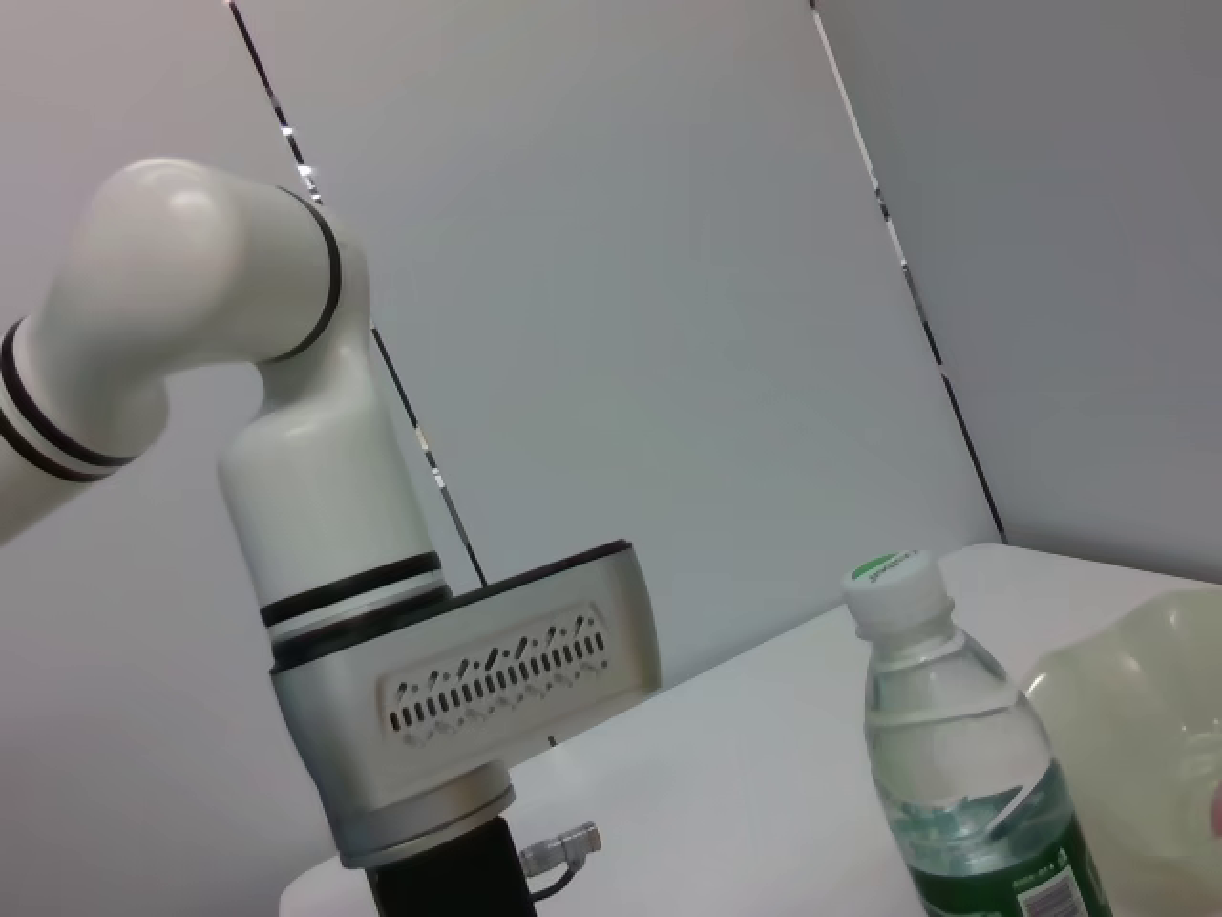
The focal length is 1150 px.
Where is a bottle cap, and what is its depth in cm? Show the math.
Pixel: (898, 591)
Endpoints: (851, 609), (940, 576)
Apparent size = √((940 - 851)² + (609 - 576)²) = 95 px
Real size ≈ 3.0 cm
Depth = focal length × real size / apparent size = 1150 × 3.0 / 95 = 36.3 cm
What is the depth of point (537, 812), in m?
0.765
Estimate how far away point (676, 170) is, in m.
0.884
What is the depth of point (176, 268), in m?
0.359
